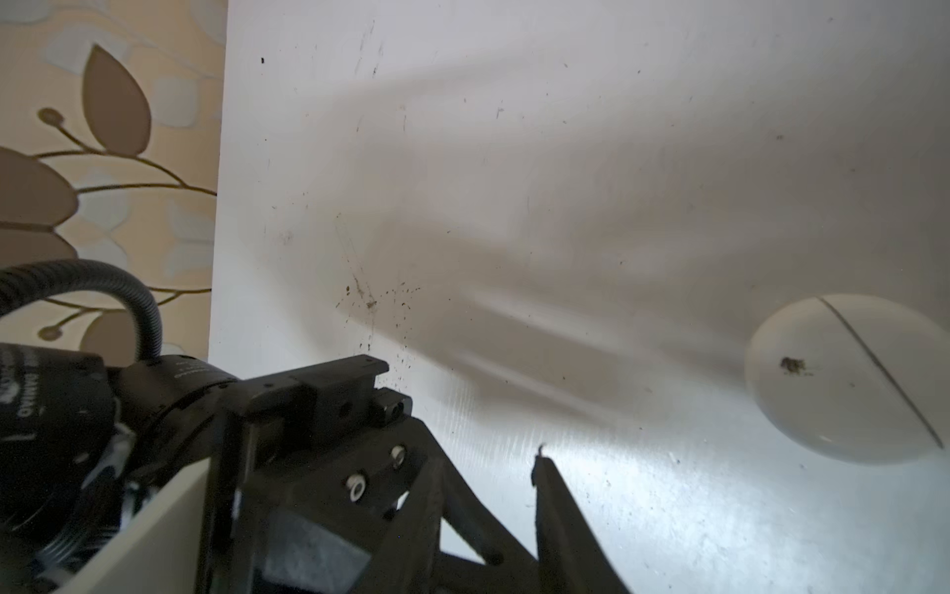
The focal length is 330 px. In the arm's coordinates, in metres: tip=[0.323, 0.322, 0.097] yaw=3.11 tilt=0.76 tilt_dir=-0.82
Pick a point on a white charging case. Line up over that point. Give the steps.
White charging case: pixel (847, 377)
Spot straight below the gripper: (581, 401)
Error right in the picture: about 0.088 m
Error up in the picture: about 0.025 m
Picture right, in the arm's axes = (cos(yaw), sin(yaw)) = (cos(3.11), sin(3.11)) = (-1.000, 0.032)
Picture up, in the arm's axes = (-sin(yaw), cos(yaw)) = (-0.032, -1.000)
Move = error right * picture right + error up * picture up = 0.088 * (-1.000, 0.032) + 0.025 * (-0.032, -1.000) = (-0.089, -0.022) m
New position = tip + move = (0.323, 0.322) + (-0.089, -0.022) = (0.234, 0.300) m
Length of the move = sqrt((-0.089)^2 + (-0.022)^2) = 0.092 m
Lined up already (within 0.02 m)? 0.092 >= 0.02, so no
